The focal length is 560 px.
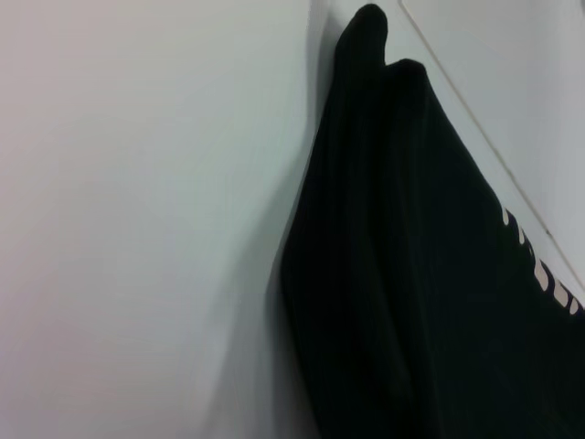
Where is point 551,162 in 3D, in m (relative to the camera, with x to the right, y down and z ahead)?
(0.283, -0.065, 0.599)

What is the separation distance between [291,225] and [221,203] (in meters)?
0.038

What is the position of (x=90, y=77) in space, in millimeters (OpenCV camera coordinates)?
(-56, -42, 162)

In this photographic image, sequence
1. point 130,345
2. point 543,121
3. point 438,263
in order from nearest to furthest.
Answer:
1. point 130,345
2. point 438,263
3. point 543,121

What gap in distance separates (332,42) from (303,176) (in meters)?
0.082

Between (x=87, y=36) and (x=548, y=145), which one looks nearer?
(x=87, y=36)

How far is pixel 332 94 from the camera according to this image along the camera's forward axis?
256mm

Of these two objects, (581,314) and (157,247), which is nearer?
(157,247)

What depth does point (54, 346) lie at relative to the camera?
14.0 centimetres

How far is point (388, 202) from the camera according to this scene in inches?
8.92

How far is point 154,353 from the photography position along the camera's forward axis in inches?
6.41

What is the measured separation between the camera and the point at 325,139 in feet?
0.802

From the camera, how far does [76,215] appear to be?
5.95 inches

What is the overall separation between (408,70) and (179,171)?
0.449 feet

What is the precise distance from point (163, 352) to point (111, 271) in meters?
0.029

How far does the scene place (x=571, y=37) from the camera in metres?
0.829

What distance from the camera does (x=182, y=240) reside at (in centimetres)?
17.8

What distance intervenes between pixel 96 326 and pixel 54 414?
0.024m

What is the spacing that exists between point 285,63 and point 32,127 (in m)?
0.124

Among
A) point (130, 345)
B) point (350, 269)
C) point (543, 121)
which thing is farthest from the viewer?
point (543, 121)

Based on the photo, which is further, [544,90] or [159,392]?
[544,90]

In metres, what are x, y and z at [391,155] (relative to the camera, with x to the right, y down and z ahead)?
(0.045, -0.029, 0.240)

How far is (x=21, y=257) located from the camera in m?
0.138
